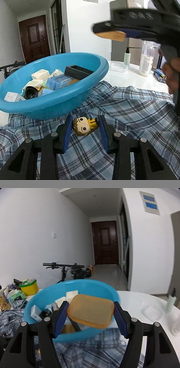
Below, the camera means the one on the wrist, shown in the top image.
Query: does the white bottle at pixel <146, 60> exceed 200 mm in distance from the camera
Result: Yes.
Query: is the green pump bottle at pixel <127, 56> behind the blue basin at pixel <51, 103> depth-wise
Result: Yes.
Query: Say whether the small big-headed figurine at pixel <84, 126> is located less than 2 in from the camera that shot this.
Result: No.
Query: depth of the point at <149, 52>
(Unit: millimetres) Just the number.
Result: 318
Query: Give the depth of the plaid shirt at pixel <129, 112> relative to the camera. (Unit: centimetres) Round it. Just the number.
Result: 21
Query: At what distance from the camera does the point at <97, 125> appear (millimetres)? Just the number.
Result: 114
